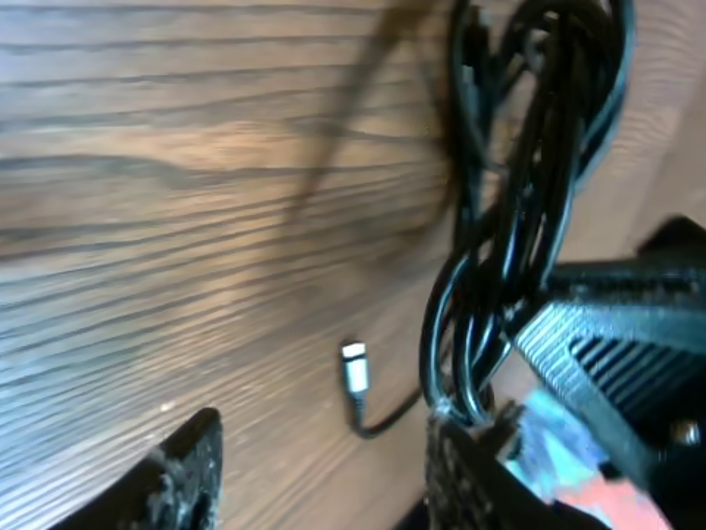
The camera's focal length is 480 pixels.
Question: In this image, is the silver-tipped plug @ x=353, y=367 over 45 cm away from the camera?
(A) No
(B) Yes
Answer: A

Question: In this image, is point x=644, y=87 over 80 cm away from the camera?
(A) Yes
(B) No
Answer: B

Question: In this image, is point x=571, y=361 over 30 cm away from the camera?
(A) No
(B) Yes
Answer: A

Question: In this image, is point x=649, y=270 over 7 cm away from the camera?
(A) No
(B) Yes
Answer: B

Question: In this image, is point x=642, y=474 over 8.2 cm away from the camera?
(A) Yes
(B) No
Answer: A

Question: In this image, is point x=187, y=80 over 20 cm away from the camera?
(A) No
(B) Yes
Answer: A

